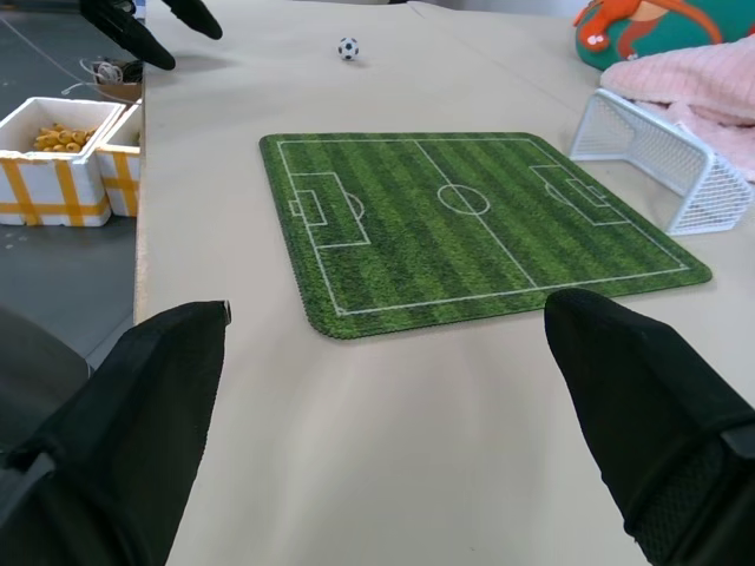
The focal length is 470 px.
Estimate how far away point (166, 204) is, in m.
0.257
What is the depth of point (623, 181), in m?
0.349
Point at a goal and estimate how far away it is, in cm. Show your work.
Position in the image: (661, 158)
Edge pixels: (585, 109), (734, 225)
Size in the image = sqrt((734 - 585)**2 + (225 - 109)**2) = 189 px
Physical size ~ 12.8 cm
Distance = focal length * physical size / size in the image = 470 * 12.8 / 189 = 31.8 cm
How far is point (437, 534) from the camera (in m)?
0.136
